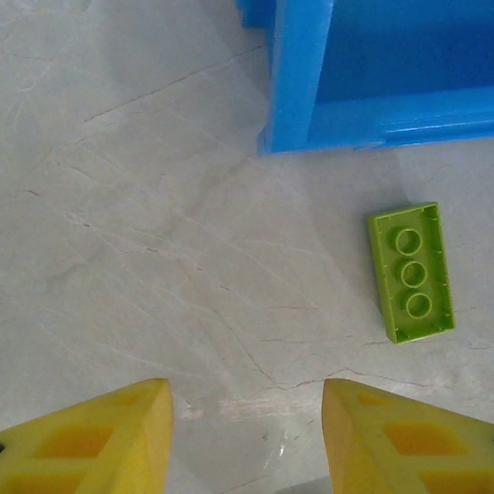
> From which side should air be blown at the blue tray at (371, 73) to move it toward the photo's middle, right or left? Return JSON.
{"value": "right"}
> If one arm comes in from the left edge of the photo and another from the right, which arm is farther from the blue tray at (371, 73), right or left? Return JSON.
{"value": "left"}
